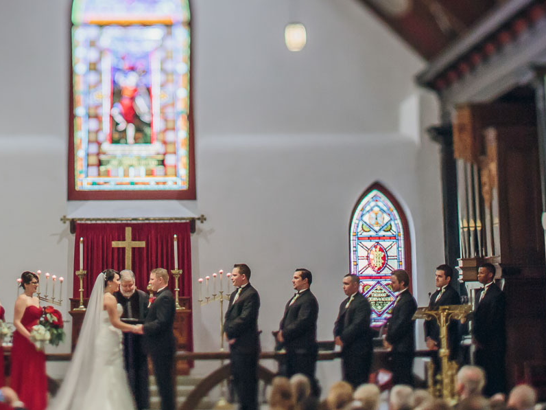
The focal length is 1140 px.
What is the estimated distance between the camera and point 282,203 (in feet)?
43.8

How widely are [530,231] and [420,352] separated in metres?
1.48

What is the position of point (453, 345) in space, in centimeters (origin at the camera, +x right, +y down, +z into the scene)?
(152, 120, 1000)

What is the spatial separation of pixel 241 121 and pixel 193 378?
3173 mm

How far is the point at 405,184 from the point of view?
13.5m

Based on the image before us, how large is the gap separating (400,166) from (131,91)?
3.27m

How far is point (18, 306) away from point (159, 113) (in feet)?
16.3

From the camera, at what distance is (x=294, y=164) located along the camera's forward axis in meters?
13.4

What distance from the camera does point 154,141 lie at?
1348 centimetres

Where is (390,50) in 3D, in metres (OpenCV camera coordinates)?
(1.37, -1.82, 13.66)

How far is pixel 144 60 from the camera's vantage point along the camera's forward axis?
13523 mm

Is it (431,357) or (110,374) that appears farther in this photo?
(431,357)

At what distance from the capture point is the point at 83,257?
42.3 feet

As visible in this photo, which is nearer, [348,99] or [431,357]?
[431,357]

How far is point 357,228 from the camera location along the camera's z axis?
531 inches

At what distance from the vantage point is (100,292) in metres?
8.80

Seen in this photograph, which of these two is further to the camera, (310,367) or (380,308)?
(380,308)

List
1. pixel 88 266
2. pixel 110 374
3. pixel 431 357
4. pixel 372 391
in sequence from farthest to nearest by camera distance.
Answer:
pixel 88 266
pixel 431 357
pixel 110 374
pixel 372 391

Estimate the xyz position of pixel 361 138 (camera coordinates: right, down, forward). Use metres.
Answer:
(1.03, -0.78, 13.52)

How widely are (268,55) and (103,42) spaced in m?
1.96

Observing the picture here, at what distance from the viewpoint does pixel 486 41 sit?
11.6 meters

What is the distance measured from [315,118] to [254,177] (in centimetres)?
101

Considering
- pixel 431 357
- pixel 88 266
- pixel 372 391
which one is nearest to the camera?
pixel 372 391
